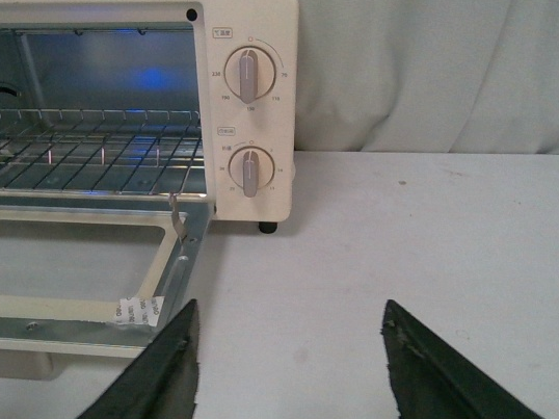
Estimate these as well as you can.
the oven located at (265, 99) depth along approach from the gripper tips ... 225 millimeters.
